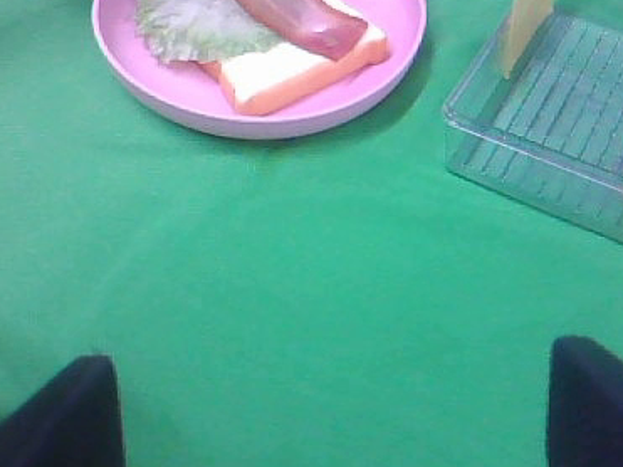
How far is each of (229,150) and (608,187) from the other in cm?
20.6

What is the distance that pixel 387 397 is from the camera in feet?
1.265

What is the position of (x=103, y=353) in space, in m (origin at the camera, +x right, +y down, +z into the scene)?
(-0.097, 0.056, 0.398)

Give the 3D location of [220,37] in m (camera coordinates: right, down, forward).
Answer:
(-0.055, -0.118, 0.501)

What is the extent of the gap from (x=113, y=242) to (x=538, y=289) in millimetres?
218

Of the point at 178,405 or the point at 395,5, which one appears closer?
the point at 178,405

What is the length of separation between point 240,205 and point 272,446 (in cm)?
13.6

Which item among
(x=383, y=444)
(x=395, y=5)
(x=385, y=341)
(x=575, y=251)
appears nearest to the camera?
(x=383, y=444)

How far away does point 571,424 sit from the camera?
11.1 cm

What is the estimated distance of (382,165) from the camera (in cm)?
47.2

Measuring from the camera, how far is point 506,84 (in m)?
0.515

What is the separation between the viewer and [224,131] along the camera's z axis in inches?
18.34

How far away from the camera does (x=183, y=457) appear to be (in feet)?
1.209

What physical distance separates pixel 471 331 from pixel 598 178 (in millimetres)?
100

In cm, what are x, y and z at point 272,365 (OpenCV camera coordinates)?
(-1.8, 6.1, 39.4)

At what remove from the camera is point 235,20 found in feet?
1.670

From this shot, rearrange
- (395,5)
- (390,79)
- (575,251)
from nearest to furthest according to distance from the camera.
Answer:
1. (575,251)
2. (390,79)
3. (395,5)

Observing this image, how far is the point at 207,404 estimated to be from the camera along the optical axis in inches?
15.07

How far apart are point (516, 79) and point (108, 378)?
44.7 centimetres

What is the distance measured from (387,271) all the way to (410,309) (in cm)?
2.5

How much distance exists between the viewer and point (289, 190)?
0.460m

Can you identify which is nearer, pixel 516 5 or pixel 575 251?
pixel 575 251

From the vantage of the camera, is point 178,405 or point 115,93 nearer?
point 178,405
